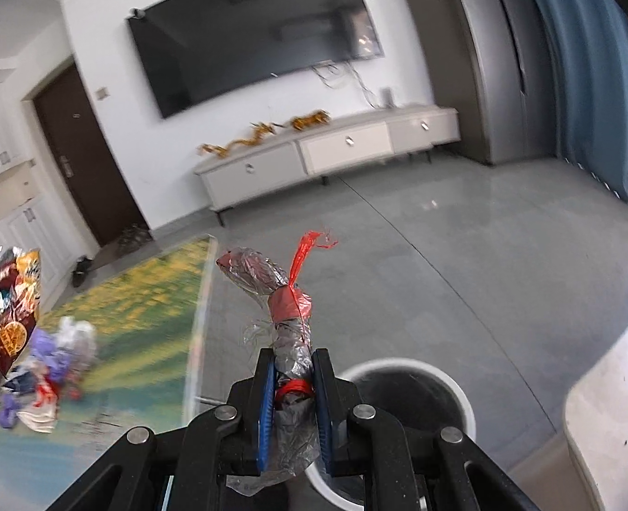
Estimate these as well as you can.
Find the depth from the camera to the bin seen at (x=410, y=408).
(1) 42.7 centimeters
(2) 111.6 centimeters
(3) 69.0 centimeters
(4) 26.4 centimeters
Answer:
(1) 42.7 centimeters
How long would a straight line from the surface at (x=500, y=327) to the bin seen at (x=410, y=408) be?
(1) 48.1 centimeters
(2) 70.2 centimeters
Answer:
(1) 48.1 centimeters
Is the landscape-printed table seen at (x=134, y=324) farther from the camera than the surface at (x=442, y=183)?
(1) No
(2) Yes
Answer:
(1) No
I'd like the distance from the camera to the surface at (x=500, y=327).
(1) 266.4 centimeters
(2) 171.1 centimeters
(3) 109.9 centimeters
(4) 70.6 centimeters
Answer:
(4) 70.6 centimeters
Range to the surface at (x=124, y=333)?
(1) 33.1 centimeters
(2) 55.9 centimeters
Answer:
(1) 33.1 centimeters
